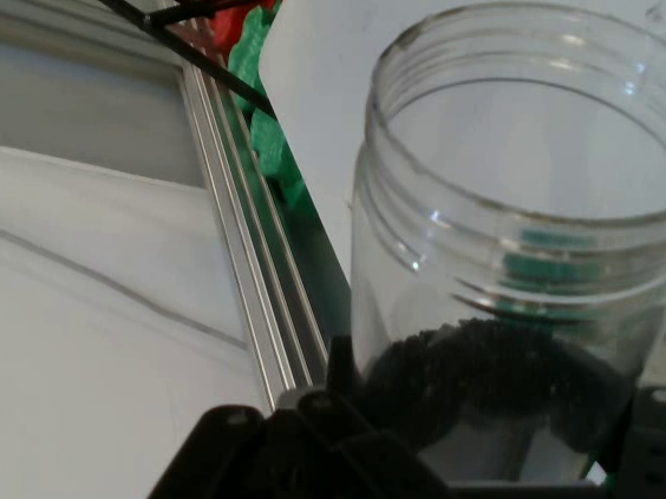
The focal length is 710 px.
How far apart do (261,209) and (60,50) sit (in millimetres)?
433

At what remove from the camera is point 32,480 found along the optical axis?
56.5cm

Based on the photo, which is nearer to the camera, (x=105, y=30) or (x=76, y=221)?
(x=76, y=221)

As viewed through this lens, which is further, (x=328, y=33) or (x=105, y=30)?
(x=105, y=30)

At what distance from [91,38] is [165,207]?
0.34 m

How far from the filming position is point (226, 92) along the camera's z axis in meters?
1.02

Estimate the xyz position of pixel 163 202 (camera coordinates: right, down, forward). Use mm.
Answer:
(-213, -60, 896)

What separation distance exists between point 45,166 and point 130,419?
0.36 metres

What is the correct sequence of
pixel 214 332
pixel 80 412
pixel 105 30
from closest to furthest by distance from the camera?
pixel 80 412, pixel 214 332, pixel 105 30

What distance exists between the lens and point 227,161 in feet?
2.94

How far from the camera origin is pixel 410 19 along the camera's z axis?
566 millimetres

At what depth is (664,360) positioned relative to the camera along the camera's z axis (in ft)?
1.12

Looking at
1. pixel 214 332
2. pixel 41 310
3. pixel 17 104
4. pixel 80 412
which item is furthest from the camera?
pixel 17 104

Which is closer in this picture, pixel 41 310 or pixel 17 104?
pixel 41 310

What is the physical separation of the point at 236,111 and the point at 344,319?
1.193ft

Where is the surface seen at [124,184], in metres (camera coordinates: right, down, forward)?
(-0.260, -0.081, 0.889)

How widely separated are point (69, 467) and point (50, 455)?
0.02 m

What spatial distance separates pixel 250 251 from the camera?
2.541ft

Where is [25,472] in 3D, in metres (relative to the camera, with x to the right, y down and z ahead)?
(-0.242, 0.176, 0.566)

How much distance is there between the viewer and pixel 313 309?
2.439 feet

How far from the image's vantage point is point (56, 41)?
1.02 meters

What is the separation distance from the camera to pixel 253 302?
29.46 inches

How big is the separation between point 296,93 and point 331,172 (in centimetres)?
12.5
